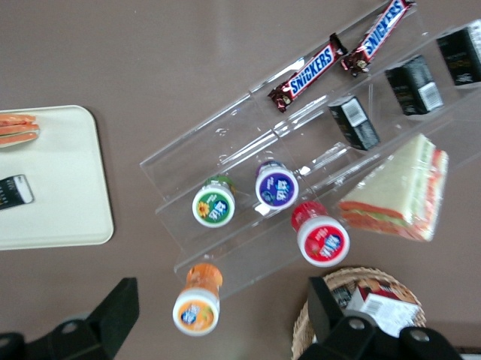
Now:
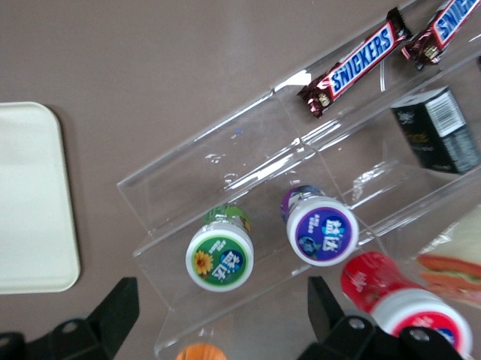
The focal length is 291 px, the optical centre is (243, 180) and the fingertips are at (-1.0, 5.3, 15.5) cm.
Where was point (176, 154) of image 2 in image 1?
[182, 141]
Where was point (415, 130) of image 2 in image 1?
[340, 122]
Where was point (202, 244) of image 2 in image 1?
[202, 198]
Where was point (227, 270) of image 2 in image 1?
[218, 213]
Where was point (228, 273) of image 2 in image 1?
[218, 215]
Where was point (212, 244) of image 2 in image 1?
[208, 197]
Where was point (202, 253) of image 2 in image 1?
[202, 203]
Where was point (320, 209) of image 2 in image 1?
[274, 174]
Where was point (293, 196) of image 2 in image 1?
[262, 167]
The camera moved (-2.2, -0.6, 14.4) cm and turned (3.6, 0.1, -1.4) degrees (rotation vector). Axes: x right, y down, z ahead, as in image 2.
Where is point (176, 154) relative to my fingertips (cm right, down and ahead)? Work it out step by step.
Match in image 1: (182, 141)
Lens distortion: small
Without the rotation = (182, 141) rotated by (-3.6, -0.1, 1.4) degrees = (183, 158)
Shift in x = 183 - 176 = 7 px, too small to triangulate
Depth by eye ≈ 39.1 cm
Right of the camera = (x - centre x) × depth / focal length = (176 - 243) × 39.1 / 291 = -9.0 cm
Down from the camera = (y - centre y) × depth / focal length = (154 - 180) × 39.1 / 291 = -3.5 cm
Offset = (right, down, depth) - fingertips = (-9.0, -3.5, 39.1) - (-1.0, 5.3, 15.5) = (-8.0, -8.8, 23.6) cm
Would closing now pinch that exact spot? no
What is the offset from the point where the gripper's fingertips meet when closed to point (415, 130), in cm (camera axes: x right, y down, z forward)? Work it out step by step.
Match in image 1: (340, 122)
Lens distortion: small
Without the rotation = (340, 122) rotated by (-3.6, -0.1, 1.4) degrees = (340, 143)
Shift in x = 340 - 415 = -75 px
Pixels from centre = 340 - 243 = 97 px
Depth = (focal length × move right - pixels from centre × move ahead) / shift = (291 × (-2.2) - 97 × 14.4) / (-75) = (-640.2 - 1396.8) / (-75) = -2037 / (-75) = 27.2 cm
Right of the camera ≈ 16.3 cm
Down from the camera ≈ -4.7 cm
Offset = (right, down, depth) - fingertips = (16.3, -4.7, 27.2) - (-1.0, 5.3, 15.5) = (17.3, -10.0, 11.7) cm
Would closing now pinch that exact spot? no
